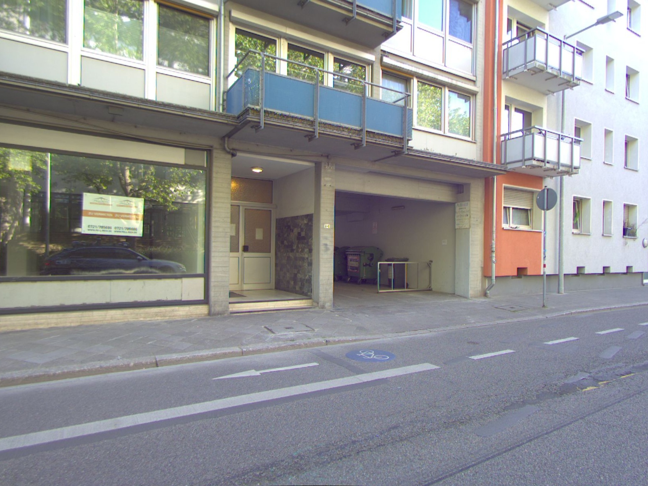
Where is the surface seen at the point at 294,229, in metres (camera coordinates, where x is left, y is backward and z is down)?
(0.76, -10.31, -0.35)

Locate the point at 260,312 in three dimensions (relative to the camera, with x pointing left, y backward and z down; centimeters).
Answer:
(136, -852, 144)

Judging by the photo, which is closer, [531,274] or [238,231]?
[238,231]

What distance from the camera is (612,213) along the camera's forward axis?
16.5 meters

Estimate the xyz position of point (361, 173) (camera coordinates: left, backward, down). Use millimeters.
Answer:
(-1013, -10787, -1799)

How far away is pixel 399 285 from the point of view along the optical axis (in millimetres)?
14171

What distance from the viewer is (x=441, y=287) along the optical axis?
13213 millimetres

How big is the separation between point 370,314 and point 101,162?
6.25 metres

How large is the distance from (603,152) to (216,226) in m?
16.2

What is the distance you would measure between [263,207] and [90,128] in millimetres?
5074

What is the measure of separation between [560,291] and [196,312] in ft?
39.7

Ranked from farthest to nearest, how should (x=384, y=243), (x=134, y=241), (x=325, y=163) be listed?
(x=134, y=241), (x=384, y=243), (x=325, y=163)

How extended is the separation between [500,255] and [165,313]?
1006 centimetres

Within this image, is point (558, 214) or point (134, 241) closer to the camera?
point (558, 214)

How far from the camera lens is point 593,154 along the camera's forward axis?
51.2ft

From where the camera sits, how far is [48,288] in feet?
22.3

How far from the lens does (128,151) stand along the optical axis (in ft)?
24.3

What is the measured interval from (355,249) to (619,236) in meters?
11.2

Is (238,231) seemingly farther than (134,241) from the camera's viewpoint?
No

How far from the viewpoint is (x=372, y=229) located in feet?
53.7

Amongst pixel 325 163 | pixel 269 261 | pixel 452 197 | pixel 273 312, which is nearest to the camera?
pixel 273 312

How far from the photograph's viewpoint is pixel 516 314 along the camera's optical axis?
9.63 m

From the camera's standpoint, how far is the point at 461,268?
12.3m
